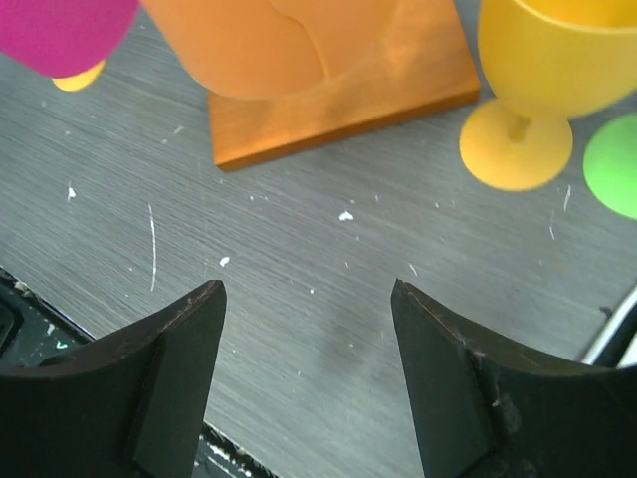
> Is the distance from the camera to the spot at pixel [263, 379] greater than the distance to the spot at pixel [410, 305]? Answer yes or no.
yes
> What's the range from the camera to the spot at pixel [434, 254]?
around 11.0 in
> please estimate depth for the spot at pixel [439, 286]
around 10.8 in
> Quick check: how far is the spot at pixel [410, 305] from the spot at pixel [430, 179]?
around 7.6 in
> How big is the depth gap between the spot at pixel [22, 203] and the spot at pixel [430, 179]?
around 4.3 in
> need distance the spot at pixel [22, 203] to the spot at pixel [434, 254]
around 16.2 in
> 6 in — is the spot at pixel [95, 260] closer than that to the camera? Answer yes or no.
no
